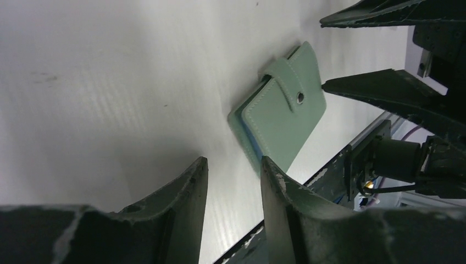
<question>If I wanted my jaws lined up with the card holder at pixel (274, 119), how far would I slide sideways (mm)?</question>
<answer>30 mm to the right</answer>
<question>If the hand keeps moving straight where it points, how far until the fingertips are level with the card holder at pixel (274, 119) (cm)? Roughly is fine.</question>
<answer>4 cm</answer>
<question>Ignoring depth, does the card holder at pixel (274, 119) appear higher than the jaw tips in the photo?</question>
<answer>yes</answer>
